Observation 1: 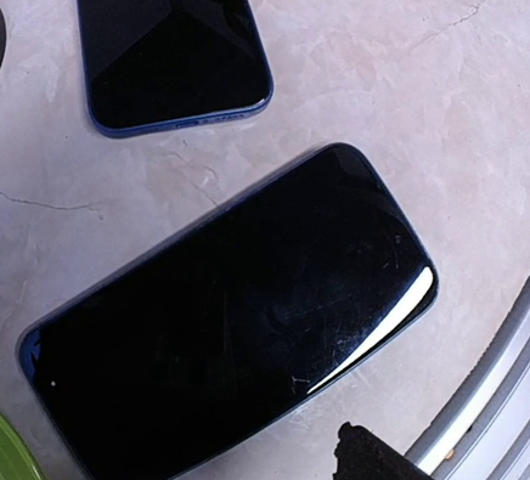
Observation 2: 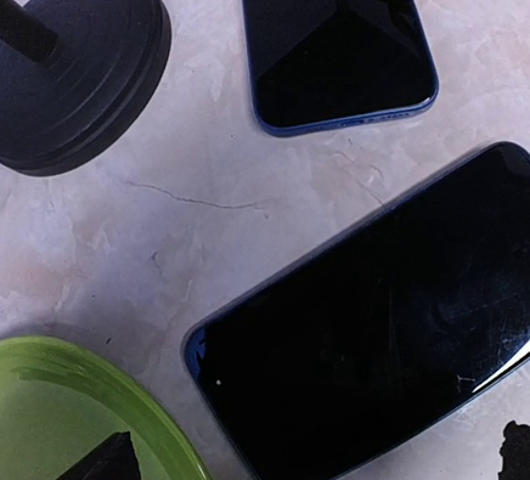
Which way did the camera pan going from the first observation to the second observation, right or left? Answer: left
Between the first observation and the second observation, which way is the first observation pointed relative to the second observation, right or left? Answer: right
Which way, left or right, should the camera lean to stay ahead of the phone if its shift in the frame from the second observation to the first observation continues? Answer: left
